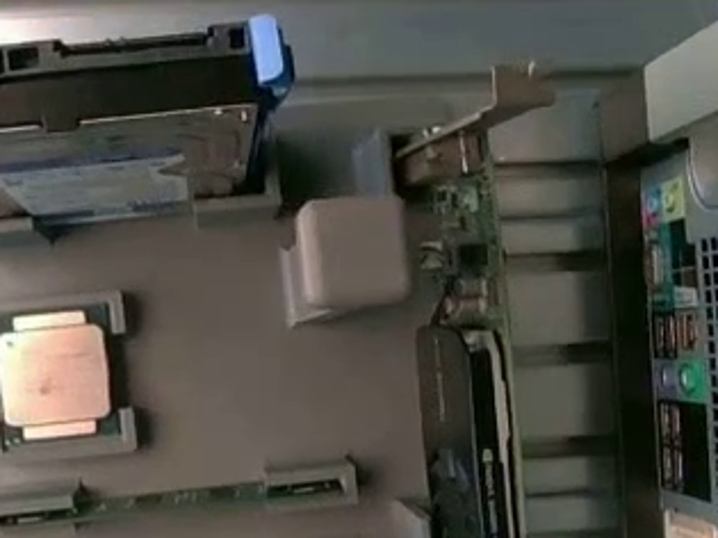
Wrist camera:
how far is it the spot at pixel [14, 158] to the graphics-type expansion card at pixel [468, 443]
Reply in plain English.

I'd say 17.4cm.

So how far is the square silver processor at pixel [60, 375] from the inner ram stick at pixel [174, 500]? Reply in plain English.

approx 6.8cm

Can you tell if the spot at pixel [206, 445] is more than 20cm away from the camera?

yep

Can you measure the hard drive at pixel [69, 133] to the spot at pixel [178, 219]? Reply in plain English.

Just about 14.6cm.

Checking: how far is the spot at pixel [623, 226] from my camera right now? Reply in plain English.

38.8cm or so.

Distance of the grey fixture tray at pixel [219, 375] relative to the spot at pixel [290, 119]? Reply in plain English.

Close to 11.1cm.

